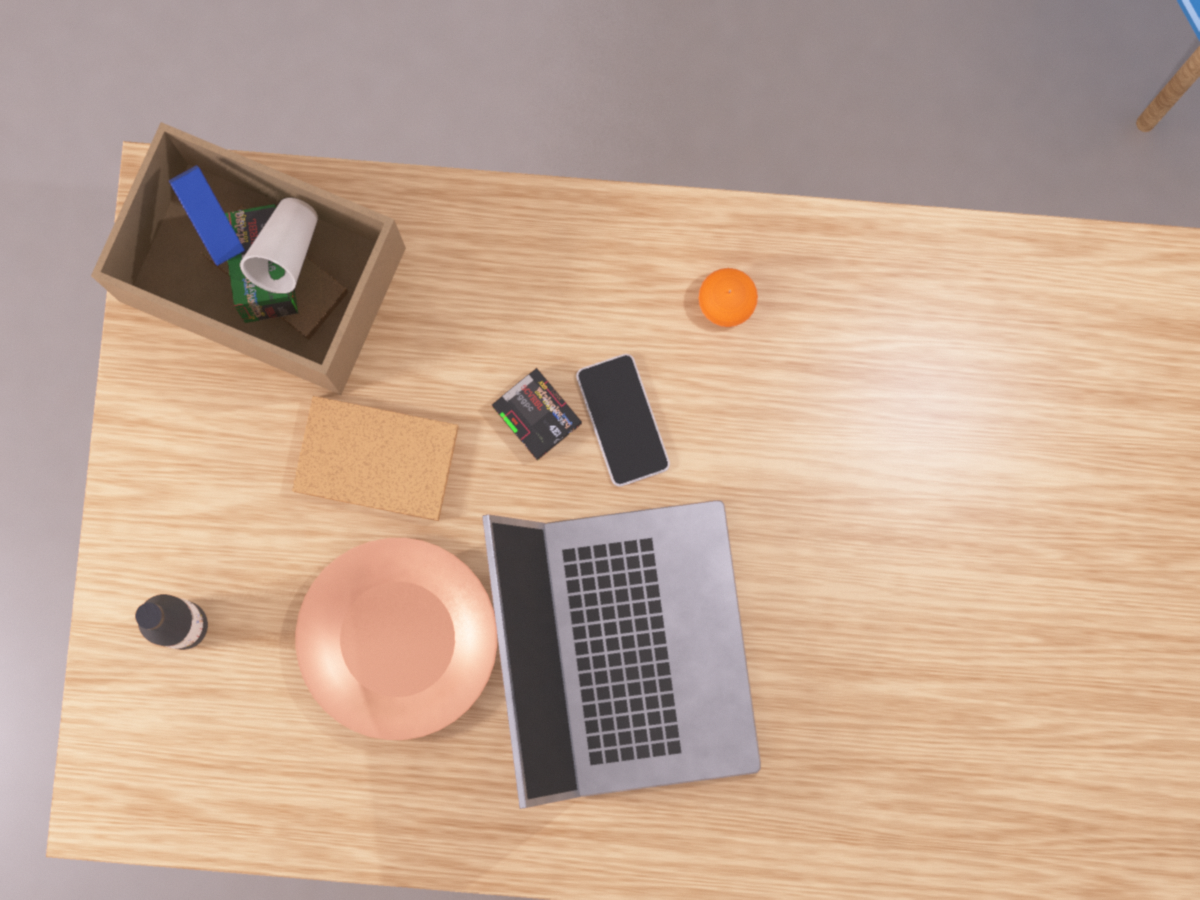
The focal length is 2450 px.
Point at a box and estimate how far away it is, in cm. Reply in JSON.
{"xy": [375, 458], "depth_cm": 299.1}
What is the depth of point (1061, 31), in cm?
373.2
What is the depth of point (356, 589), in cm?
298.5
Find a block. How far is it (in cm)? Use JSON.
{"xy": [206, 215], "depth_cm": 288.9}
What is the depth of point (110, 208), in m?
3.703
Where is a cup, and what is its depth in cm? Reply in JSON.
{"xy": [281, 246], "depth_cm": 287.3}
